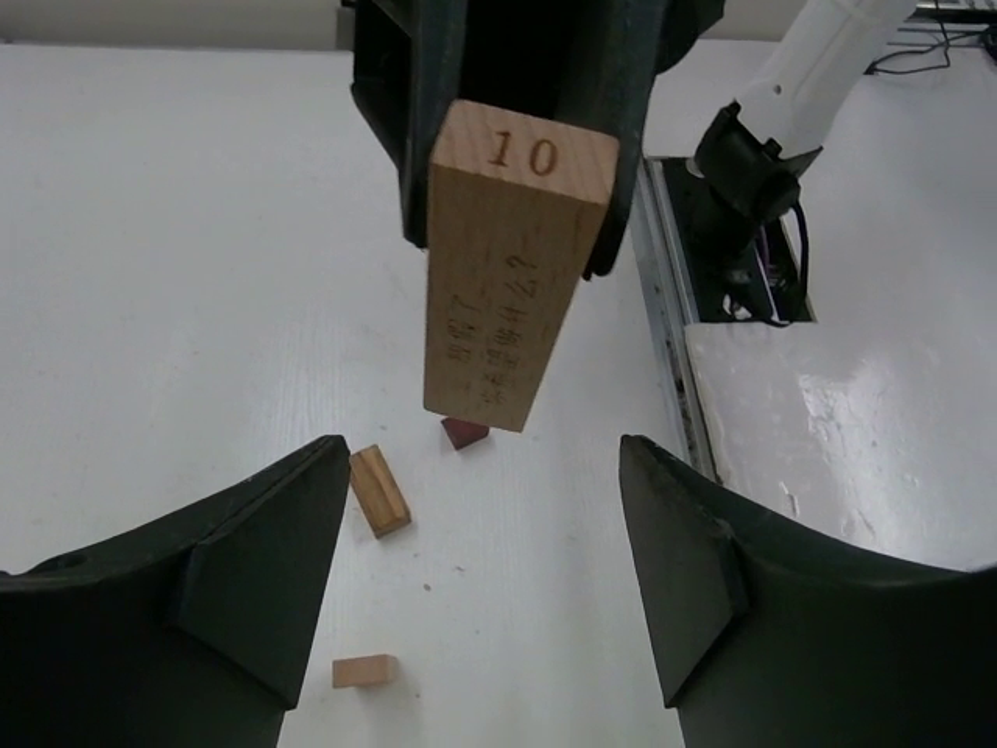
Q1. How wide is the light-tan wooden block seen at [521, 186] where the fingers would close on it (cm)? Round it. Number only.
A1. 2

Q2. Can you tell how far the light-tan wooden block seen at [521, 186] is from the camera (cm)? Round it. Number only.
A2. 8

